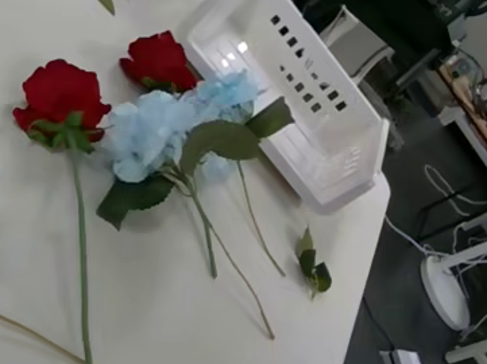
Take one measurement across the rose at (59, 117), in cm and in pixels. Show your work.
Physical size ≈ 7.9 cm
Edges: (50, 144), (78, 68)
Apparent size = sqrt((78 - 50)^2 + (144 - 68)^2) = 81 px
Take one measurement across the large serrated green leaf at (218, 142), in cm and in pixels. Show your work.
Physical size ≈ 7.0 cm
Edges: (182, 153), (254, 133)
Apparent size = sqrt((254 - 182)^2 + (153 - 133)^2) = 75 px
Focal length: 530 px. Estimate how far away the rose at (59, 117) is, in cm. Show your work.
Depth = focal length * physical size / apparent size = 530 * 7.9 / 81 = 51.7 cm
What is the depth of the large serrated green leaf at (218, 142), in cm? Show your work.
Depth = focal length * physical size / apparent size = 530 * 7.0 / 75 = 49.5 cm
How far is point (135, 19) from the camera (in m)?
0.76
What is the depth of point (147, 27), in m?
0.77
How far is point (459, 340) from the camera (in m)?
3.00
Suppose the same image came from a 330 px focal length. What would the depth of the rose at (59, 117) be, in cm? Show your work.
Depth = focal length * physical size / apparent size = 330 * 7.9 / 81 = 32.2 cm
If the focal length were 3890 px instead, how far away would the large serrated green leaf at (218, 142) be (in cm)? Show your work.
Depth = focal length * physical size / apparent size = 3890 * 7.0 / 75 = 363.1 cm
